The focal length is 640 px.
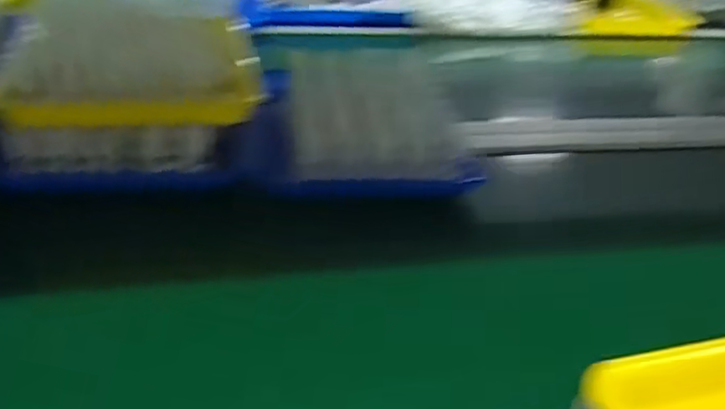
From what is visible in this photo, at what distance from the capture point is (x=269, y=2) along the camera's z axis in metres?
1.212

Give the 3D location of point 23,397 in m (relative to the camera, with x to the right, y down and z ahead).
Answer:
(-0.336, 0.191, 0.634)

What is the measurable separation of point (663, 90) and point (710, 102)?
3.83 inches

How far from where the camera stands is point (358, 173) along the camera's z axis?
646mm

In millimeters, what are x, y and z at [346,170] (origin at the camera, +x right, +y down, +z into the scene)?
(-16, -34, 641)

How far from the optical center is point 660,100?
1.389 meters

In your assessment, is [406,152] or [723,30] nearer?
[406,152]

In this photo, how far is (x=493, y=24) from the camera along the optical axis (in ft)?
3.786

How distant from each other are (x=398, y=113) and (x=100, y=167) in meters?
0.311

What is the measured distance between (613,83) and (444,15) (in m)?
0.495

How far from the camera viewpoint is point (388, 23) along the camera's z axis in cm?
115.9

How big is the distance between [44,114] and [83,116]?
32mm

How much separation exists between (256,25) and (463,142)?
575mm

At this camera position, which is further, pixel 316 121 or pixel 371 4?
pixel 371 4

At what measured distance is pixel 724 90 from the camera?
1.341 meters

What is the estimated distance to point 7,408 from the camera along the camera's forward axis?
2.017 ft

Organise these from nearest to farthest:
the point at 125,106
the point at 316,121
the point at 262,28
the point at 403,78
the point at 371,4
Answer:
1. the point at 125,106
2. the point at 316,121
3. the point at 403,78
4. the point at 262,28
5. the point at 371,4

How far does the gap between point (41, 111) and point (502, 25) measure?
0.819 m

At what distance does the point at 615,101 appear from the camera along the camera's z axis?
1441 mm

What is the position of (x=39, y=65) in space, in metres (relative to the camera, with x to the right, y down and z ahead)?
(-0.284, -0.122, 0.564)

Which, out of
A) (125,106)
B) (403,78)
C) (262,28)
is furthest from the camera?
(262,28)

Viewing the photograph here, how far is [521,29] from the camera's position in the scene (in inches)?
45.24
